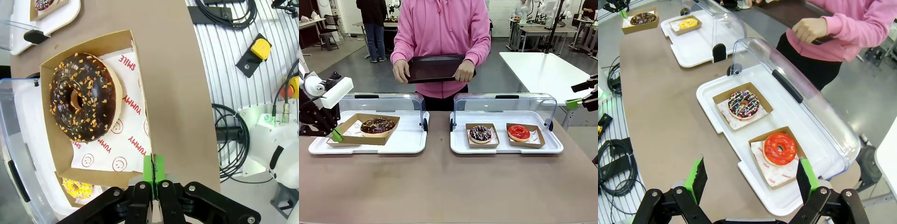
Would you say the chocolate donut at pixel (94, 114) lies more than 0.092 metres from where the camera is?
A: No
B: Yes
B
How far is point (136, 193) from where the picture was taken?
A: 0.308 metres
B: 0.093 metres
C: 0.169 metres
B
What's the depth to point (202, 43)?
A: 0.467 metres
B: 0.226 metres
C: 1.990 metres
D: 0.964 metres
A
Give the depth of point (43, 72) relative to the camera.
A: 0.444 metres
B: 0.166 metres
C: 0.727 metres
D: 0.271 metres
B
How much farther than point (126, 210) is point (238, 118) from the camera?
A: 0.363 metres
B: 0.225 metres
A
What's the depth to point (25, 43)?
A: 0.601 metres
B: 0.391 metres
B
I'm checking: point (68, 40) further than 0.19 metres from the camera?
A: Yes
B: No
A
